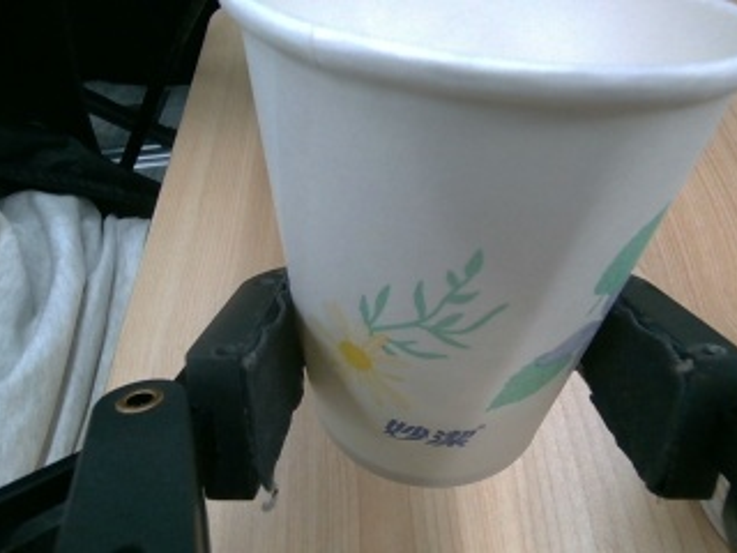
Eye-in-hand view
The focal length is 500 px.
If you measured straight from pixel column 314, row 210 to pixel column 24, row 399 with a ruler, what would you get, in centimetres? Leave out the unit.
20.7
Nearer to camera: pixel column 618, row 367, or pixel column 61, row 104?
pixel column 618, row 367
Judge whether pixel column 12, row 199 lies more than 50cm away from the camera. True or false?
False.
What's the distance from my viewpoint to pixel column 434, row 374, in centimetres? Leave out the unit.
7.0
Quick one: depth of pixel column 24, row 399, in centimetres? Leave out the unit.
20.9
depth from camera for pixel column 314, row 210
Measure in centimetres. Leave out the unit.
6.1
